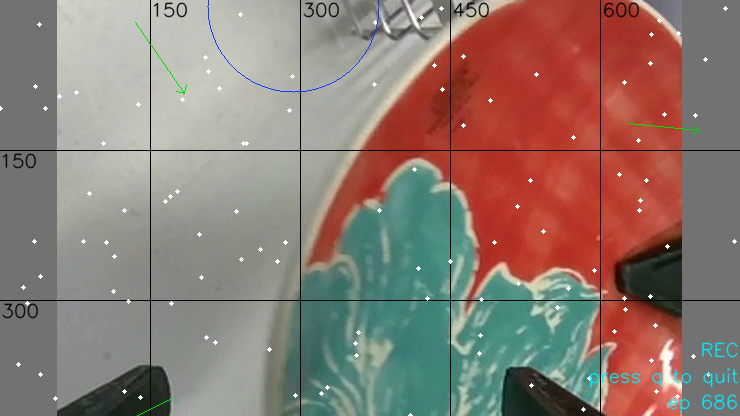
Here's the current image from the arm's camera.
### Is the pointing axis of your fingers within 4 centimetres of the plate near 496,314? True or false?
False.

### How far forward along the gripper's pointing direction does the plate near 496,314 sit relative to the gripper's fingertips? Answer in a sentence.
The remaining forward travel before the fingers are even with the plate near 496,314 is 5.5 centimetres.

